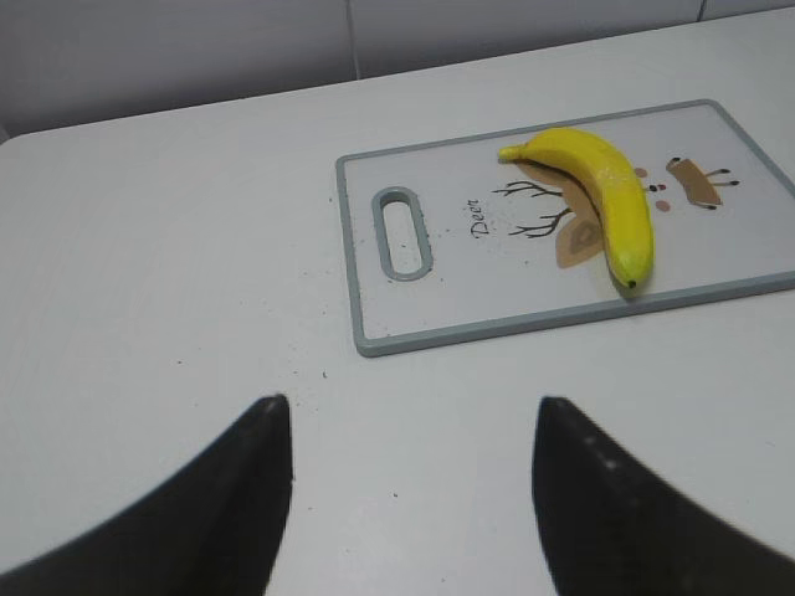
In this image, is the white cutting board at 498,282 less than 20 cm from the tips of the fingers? No.
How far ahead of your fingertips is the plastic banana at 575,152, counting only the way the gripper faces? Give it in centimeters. 38.9 cm.
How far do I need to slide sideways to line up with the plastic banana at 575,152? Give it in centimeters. Right: 13.3 cm.
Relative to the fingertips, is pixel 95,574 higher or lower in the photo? Lower.
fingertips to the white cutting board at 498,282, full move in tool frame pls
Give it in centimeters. Right: 6.6 cm, down: 8.3 cm, forward: 31.2 cm.
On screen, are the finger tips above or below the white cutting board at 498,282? Below.
